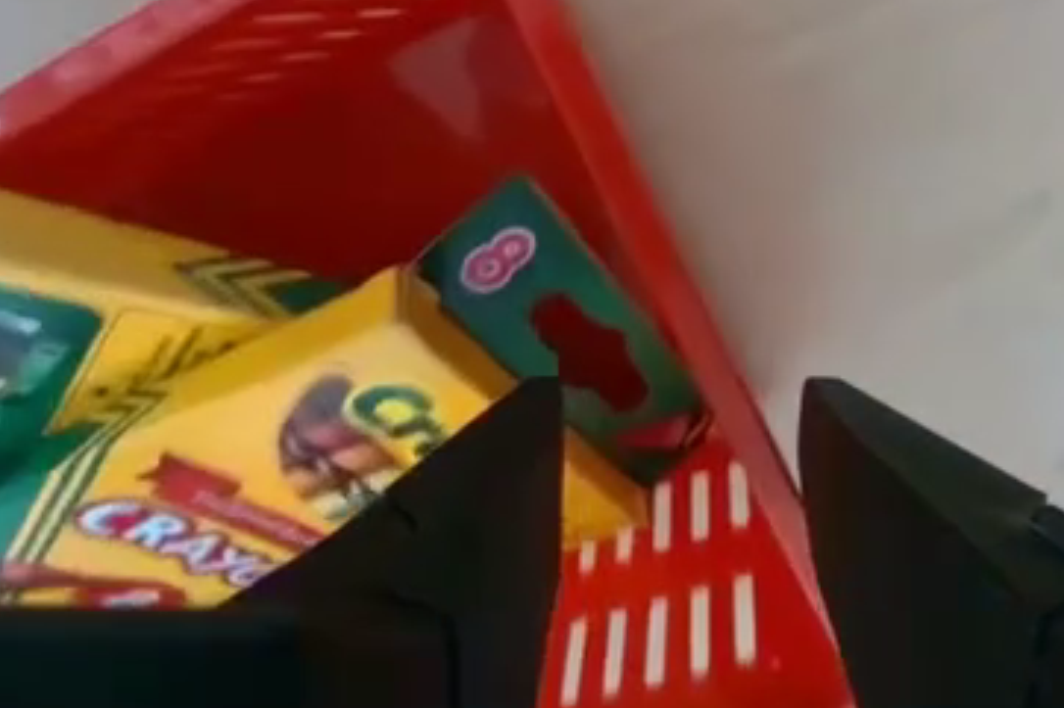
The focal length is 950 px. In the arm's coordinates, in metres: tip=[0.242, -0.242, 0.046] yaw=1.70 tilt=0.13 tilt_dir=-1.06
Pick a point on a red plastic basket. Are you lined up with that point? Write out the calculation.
Red plastic basket: at (310, 101)
Where the gripper would land: (690, 245)
Error right in the image ≈ -0.066 m
Error up in the image ≈ 0.022 m
Image right, in the arm's axes = (cos(yaw), sin(yaw)) = (cos(1.70), sin(1.70)) = (-0.129, 0.992)
Image up, in the arm's axes = (-sin(yaw), cos(yaw)) = (-0.992, -0.129)
Move = error right × image right + error up × image up = -0.066 × (-0.129, 0.992) + 0.022 × (-0.992, -0.129) = (-0.013, -0.068) m
Target = tip + move = (0.242, -0.242) + (-0.013, -0.068) = (0.229, -0.310) m
Distance to move = √((-0.013)² + (-0.068)²) = 0.069 m
Lined up (within 0.02 m)? 0.069 ≥ 0.02, so no
